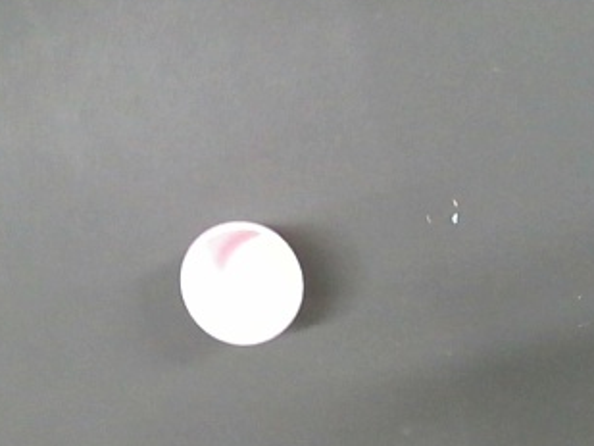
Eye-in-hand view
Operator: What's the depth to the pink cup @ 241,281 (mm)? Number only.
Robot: 490
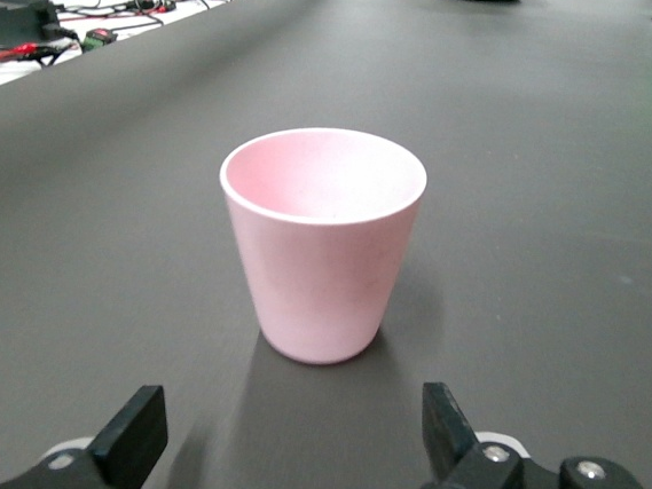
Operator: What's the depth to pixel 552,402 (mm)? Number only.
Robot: 181
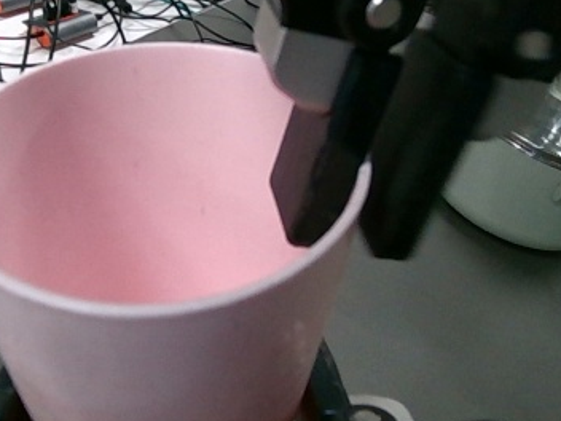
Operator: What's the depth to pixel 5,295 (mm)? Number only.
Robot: 79
